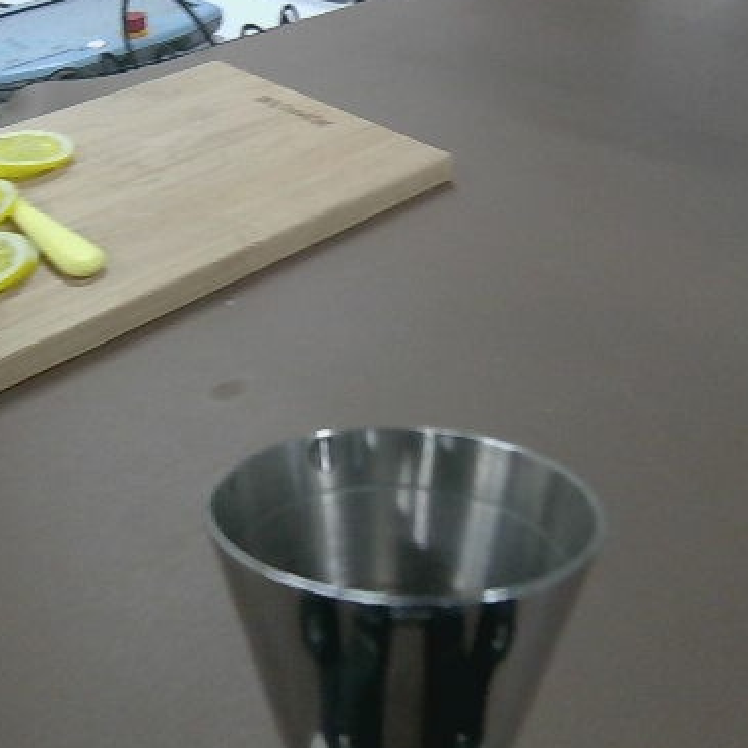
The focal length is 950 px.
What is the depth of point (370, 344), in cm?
43.2
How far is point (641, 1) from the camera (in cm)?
84.4
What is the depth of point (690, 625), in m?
0.301
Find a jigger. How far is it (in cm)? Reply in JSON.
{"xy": [403, 566], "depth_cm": 13.9}
